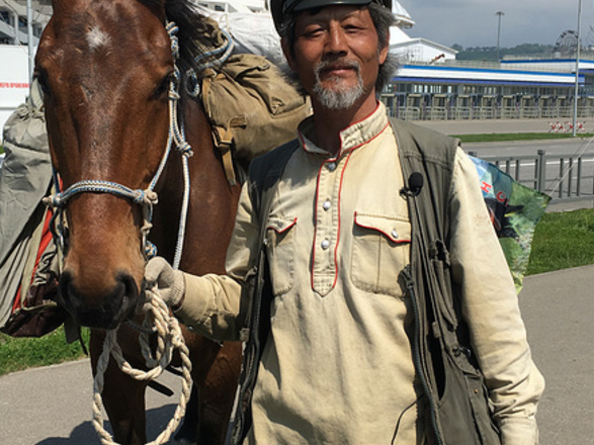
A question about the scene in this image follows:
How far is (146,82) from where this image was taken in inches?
93.3

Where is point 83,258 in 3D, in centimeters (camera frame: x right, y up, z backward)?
(-55, -9, -204)

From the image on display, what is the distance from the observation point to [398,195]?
7.24ft

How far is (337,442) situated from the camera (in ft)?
7.25

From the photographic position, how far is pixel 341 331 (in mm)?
2204

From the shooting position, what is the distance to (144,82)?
92.9 inches

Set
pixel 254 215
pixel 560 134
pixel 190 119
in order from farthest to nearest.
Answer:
1. pixel 560 134
2. pixel 190 119
3. pixel 254 215

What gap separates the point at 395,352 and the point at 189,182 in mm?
1223

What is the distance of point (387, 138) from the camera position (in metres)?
2.32

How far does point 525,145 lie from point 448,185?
29514 mm

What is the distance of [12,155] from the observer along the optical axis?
3.93 metres

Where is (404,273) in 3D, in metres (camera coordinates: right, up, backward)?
(0.29, -0.14, -2.16)

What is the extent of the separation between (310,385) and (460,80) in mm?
55543

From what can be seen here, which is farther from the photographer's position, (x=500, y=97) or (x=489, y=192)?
(x=500, y=97)

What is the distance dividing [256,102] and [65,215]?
1.63 meters

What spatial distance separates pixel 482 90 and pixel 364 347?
196 ft

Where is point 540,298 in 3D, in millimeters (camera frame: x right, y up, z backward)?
(2449, -768, -8182)

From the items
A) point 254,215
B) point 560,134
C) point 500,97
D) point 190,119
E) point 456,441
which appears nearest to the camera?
point 456,441

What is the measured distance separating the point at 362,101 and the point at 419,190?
1.03 ft

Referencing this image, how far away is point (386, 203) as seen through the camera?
2.21m

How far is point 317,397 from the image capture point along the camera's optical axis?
87.7 inches

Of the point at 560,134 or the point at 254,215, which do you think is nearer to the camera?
the point at 254,215

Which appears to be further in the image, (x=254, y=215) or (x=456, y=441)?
(x=254, y=215)
